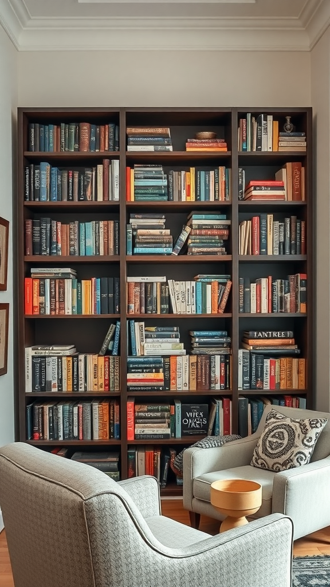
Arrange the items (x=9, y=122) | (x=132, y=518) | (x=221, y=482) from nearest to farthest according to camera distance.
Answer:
(x=132, y=518) < (x=221, y=482) < (x=9, y=122)

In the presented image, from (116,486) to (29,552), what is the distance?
15.3 inches

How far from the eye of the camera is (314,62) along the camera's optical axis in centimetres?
363

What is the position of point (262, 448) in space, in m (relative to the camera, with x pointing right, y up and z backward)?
(0.53, -0.84, -2.93)

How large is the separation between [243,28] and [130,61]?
2.62ft

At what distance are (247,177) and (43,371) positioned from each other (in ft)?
6.29

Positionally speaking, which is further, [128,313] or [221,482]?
[128,313]

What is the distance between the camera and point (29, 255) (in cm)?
344

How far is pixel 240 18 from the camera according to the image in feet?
11.7

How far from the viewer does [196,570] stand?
151cm

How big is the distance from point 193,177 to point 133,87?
31.6 inches

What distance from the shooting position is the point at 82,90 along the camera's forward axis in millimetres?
3717

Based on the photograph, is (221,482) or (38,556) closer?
(38,556)

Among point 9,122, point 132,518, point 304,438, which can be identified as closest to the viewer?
point 132,518

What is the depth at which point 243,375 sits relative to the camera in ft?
11.5

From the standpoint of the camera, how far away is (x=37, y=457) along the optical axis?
62.7 inches

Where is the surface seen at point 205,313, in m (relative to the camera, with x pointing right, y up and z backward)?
(0.27, -0.13, -3.48)

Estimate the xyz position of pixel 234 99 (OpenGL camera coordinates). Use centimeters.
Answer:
(48, 135, -373)

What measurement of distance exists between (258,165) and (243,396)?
1.60 m

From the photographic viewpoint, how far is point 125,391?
3.44 meters

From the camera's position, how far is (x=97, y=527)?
1283mm

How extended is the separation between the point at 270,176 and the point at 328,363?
1.37m

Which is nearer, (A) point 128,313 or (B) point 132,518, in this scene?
(B) point 132,518
